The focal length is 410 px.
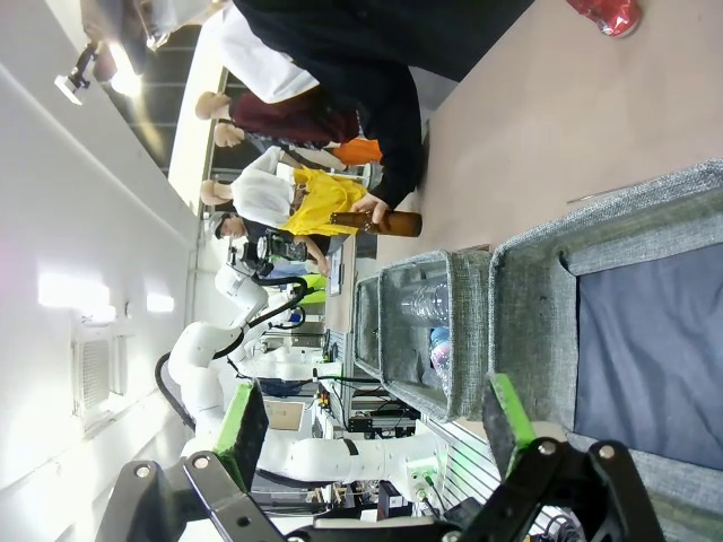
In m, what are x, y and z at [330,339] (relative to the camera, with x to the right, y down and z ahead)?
(-0.248, 0.475, 3.162)

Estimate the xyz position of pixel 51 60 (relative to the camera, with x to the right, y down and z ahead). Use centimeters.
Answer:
(-179.3, -125.9, 161.6)

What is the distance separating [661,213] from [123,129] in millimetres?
3638

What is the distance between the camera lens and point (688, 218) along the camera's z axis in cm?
23.7

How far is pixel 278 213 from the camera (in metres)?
2.676

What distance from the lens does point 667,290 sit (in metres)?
0.261

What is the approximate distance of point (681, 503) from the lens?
0.648 ft

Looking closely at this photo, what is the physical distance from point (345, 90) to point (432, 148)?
22.0 centimetres

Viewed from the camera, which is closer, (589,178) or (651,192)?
(651,192)

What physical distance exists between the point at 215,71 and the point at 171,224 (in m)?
2.528

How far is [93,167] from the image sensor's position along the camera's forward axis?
7.952ft

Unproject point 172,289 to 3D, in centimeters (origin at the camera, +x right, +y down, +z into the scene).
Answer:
(-232.8, 13.8, 465.3)

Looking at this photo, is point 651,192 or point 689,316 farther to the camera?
point 689,316

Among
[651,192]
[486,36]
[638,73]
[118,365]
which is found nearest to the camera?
[651,192]

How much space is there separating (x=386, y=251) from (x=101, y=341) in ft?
8.637

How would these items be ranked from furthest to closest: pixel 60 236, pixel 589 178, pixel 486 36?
1. pixel 60 236
2. pixel 486 36
3. pixel 589 178

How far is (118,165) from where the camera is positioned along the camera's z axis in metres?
2.857

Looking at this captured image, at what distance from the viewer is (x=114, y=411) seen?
2.839 m

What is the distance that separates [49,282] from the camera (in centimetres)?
194.9

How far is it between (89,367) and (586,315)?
3.098 m

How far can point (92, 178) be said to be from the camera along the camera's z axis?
7.964 feet

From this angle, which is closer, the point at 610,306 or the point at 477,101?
the point at 610,306

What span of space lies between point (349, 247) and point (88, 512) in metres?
2.613
